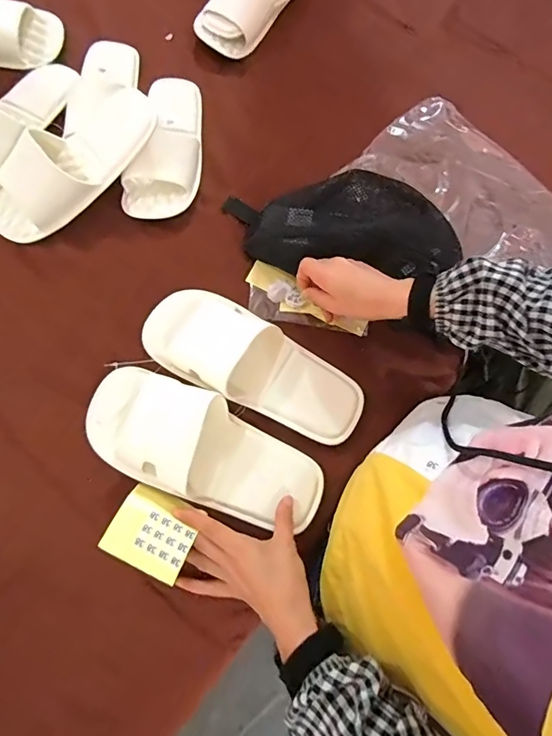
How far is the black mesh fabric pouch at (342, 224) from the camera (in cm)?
57.1
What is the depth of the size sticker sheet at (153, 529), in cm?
45.8
